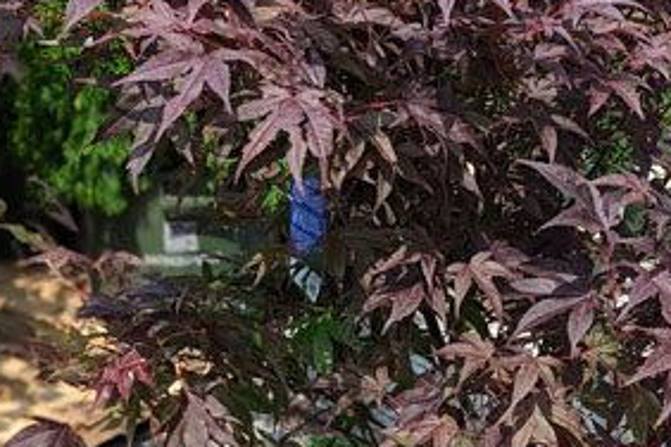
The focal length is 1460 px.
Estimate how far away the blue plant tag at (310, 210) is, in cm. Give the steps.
Edge pixels: (308, 174), (308, 254)
Actual size ≈ 12.5 cm
Size in the image = 254 - 174 = 80 px
Depth = focal length × actual size / size in the image = 1460 × 12.5 / 80 = 228.1 cm
